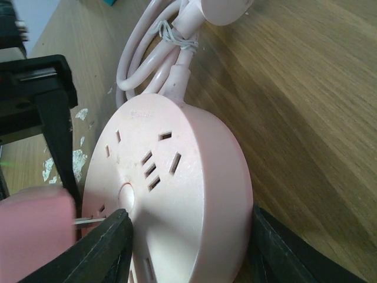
Need to know the nearer one: the thin metal pin at (89, 221) or the pale pink round outlet disc at (177, 188).
A) the thin metal pin B) the pale pink round outlet disc
B)
camera to pixel (123, 214) distance pls
A) 18.1 centimeters B) 38.5 centimeters C) 8.5 centimeters D) 4.0 centimeters
C)
Compare the depth of pixel (105, 140) and pixel (77, 9). Which is farther?
A) pixel (105, 140) B) pixel (77, 9)
B)
Could you estimate how far pixel (89, 219) is from the camera?
A) 7.1 centimeters B) 19.7 centimeters C) 32.8 centimeters D) 11.8 centimeters
D)
